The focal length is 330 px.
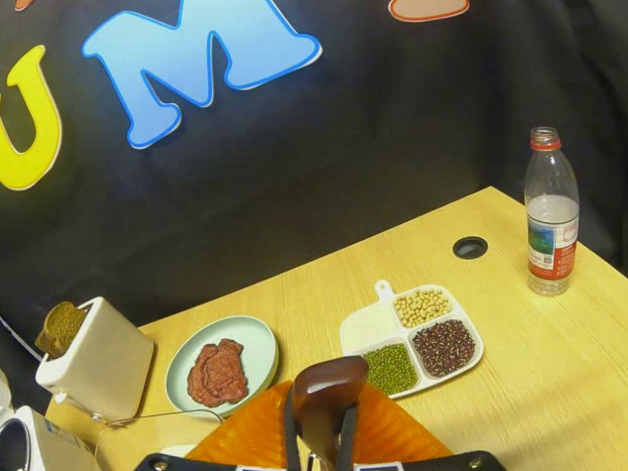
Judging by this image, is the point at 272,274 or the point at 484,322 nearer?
the point at 484,322

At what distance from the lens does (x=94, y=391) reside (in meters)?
0.355

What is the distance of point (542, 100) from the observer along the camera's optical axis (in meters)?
0.406

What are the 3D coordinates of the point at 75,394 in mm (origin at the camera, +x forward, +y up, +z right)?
(326, -272, -369)

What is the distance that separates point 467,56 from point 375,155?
0.851 feet

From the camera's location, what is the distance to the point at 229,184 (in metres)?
0.501

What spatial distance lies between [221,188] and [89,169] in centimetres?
26.4

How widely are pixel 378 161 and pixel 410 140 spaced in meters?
0.066

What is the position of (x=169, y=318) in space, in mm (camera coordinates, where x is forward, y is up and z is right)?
(634, -208, -323)

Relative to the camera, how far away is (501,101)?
44.0cm

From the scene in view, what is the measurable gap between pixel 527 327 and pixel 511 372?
65 millimetres

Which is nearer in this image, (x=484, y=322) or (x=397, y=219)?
(x=484, y=322)

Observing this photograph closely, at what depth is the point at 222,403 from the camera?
377mm

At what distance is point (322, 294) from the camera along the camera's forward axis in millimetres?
501

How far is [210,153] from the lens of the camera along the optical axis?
0.471 metres

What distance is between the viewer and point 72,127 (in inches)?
16.51

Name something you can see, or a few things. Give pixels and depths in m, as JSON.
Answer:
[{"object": "divided tray", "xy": [417, 345], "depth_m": 0.337}, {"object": "wooden spoon", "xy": [327, 385], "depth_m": 0.098}]

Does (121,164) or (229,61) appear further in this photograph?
(121,164)
